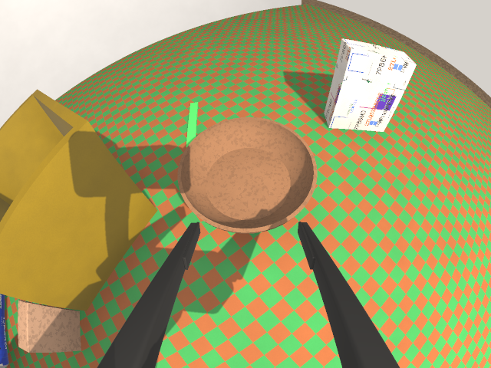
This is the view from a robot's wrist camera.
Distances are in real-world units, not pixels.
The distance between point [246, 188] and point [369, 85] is 6.6 in.
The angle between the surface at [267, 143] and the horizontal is 46 deg.
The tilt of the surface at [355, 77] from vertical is 0 deg.
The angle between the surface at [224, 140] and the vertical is 39 deg.
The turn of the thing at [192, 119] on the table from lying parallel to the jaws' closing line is 84 deg.
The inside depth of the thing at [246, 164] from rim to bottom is 1.0 in.
